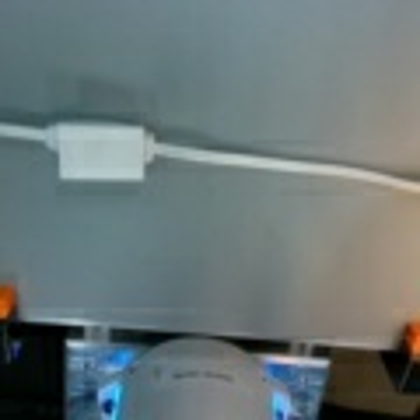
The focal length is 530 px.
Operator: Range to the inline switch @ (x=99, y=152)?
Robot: 28.2 cm
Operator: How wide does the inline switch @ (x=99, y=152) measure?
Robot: 3.0 cm
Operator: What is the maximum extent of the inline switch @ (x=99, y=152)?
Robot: 5.0 cm
